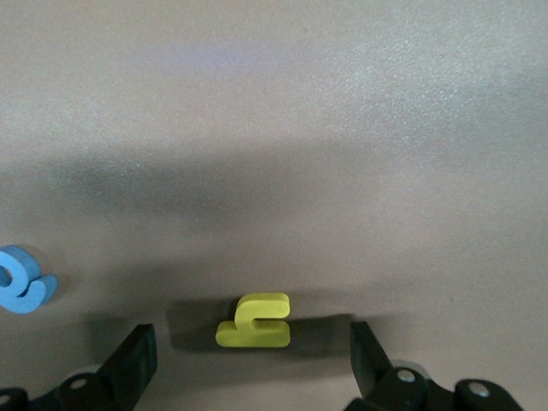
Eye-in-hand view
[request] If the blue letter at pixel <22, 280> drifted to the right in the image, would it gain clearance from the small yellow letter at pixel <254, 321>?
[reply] No.
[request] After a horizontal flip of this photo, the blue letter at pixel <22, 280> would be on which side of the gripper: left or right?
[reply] Right.
